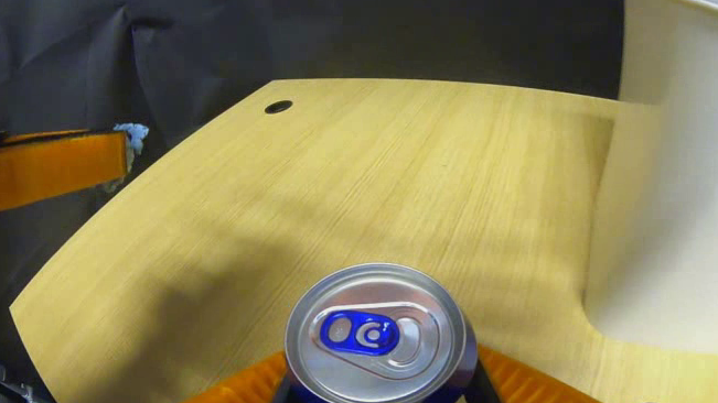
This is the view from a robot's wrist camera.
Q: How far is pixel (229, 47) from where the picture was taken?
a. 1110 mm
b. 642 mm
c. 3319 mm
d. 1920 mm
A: b
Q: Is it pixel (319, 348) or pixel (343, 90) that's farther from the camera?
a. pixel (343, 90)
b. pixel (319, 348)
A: a
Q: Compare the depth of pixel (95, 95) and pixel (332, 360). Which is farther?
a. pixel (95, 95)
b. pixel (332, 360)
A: a
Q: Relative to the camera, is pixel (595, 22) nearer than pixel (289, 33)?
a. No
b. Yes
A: b
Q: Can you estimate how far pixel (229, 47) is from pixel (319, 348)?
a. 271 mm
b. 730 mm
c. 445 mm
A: b
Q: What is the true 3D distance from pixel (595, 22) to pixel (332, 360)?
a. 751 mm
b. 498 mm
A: b
